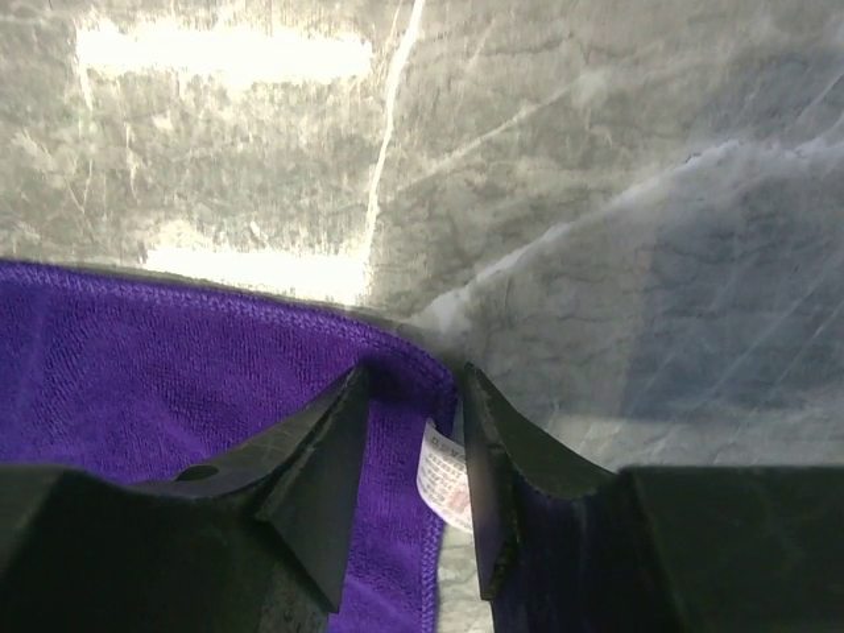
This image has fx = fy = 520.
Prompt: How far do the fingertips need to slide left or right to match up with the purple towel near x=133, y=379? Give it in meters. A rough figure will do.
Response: left by 0.09

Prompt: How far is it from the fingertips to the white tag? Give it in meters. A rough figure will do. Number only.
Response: 0.03

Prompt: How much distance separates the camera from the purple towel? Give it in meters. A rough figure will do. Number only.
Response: 0.16

